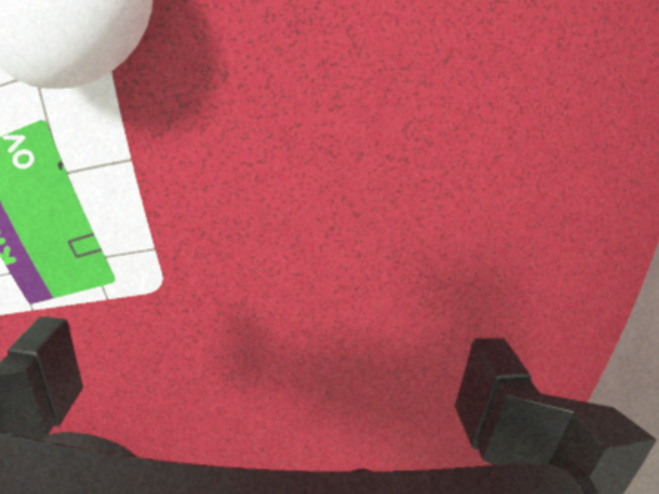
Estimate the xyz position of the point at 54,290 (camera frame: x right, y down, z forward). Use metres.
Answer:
(-0.136, 0.020, 0.193)

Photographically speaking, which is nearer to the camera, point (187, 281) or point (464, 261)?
point (187, 281)

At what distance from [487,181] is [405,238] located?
0.051 metres

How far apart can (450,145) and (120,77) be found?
0.144 metres

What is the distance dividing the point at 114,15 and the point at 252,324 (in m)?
0.168

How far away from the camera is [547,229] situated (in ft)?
0.787

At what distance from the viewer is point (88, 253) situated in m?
0.187

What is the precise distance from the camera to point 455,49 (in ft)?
0.571

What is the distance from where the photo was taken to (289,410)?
27.8 cm

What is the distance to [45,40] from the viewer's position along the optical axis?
0.093 metres

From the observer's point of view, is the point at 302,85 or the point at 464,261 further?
the point at 464,261

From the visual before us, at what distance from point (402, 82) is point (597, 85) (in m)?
0.111

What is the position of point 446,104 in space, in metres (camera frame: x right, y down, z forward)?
(0.052, -0.063, 0.187)

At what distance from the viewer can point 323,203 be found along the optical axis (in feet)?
0.661

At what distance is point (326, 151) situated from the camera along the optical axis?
18.8 cm

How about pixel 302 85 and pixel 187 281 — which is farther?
pixel 187 281

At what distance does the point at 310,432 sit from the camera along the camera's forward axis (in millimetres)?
297
